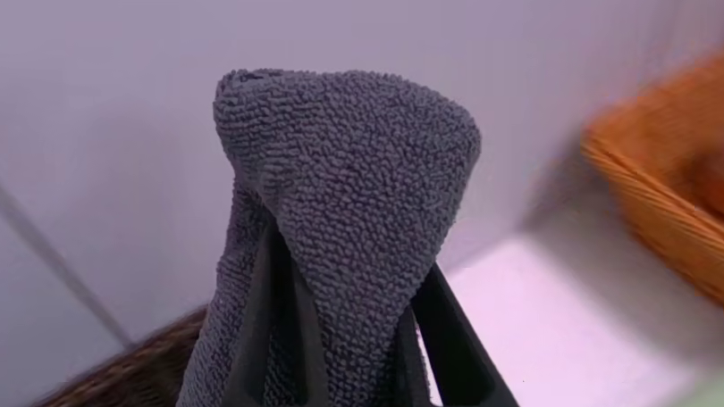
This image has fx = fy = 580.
**Question:** Work out how far the spot at pixel [417, 15] is from the spot at pixel [687, 267]. Answer in cm.
**Answer:** 26.9

**Question:** is the spot at pixel [586, 342] more distant from the lens than the spot at pixel [55, 185]
Yes or no?
**Answer:** Yes.

**Question:** Straight-line distance, the spot at pixel [654, 346] to the spot at pixel [586, 342]? Answer in cm.
**Answer:** 4.2

**Question:** Looking at this photo, is the spot at pixel [256, 66] or the spot at pixel [687, 267] farther from where the picture was taken?
**Answer:** spot at pixel [687, 267]

**Question:** So how far away from us is the spot at pixel [354, 331] in this picture? Answer in cm.
**Answer:** 10.0

